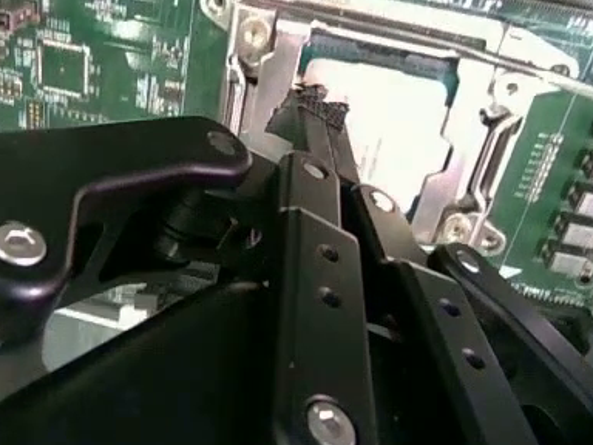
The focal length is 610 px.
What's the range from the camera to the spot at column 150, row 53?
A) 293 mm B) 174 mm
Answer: B)
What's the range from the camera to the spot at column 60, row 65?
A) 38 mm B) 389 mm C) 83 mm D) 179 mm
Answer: D)
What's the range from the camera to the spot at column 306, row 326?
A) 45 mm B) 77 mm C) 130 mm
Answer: B)
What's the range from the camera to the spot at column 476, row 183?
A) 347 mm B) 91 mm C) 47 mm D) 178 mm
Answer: D)
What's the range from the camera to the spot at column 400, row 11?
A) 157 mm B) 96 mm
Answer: A)
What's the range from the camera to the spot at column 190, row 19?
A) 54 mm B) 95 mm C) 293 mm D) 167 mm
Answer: D)
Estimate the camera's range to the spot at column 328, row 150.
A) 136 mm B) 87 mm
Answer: A)
